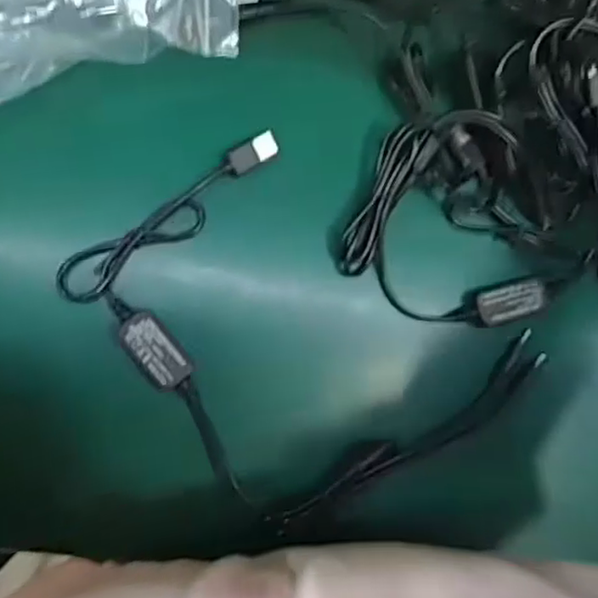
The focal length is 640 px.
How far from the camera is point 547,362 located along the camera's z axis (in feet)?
1.222

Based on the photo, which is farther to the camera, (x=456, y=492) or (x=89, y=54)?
(x=456, y=492)

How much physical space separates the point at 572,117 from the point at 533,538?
23.9 centimetres

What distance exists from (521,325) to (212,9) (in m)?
0.237

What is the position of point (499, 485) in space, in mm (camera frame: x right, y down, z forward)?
(115, 108, 368)

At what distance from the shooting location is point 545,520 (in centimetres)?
37.5

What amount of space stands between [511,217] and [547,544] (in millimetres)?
192

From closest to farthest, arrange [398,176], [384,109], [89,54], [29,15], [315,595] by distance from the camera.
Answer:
[315,595] < [29,15] < [89,54] < [398,176] < [384,109]

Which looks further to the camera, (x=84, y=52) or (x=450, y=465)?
(x=450, y=465)

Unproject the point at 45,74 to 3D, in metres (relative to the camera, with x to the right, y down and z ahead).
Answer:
(-0.122, -0.108, 0.304)

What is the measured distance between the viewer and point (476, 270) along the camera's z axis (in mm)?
379

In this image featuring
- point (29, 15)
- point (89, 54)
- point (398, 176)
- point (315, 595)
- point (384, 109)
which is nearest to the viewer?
point (315, 595)

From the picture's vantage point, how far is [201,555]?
313mm

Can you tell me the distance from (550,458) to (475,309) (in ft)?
0.330

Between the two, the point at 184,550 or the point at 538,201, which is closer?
the point at 184,550

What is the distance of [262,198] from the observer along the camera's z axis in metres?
0.393

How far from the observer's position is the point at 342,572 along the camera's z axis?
25.5cm

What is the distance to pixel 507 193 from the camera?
37.3cm

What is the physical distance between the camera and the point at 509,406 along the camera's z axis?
0.373 metres

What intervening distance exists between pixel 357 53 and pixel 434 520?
26.5 centimetres

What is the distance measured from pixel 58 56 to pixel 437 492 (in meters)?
0.298

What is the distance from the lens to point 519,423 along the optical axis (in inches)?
14.71

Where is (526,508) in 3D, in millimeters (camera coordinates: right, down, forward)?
(132, 122, 373)
